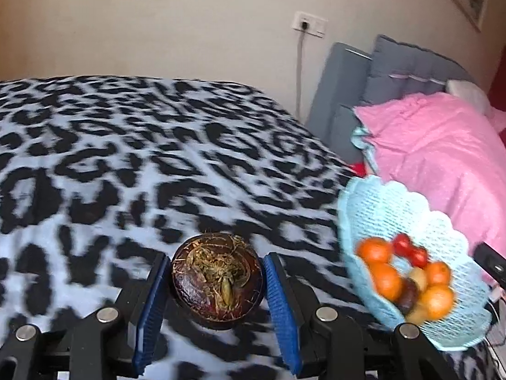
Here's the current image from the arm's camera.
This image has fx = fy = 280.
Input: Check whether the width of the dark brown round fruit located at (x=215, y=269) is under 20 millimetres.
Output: No.
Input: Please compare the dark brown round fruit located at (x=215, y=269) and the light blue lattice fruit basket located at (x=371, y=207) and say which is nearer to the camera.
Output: The dark brown round fruit.
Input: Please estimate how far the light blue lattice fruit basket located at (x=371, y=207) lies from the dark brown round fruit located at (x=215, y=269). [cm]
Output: 25.9 centimetres.
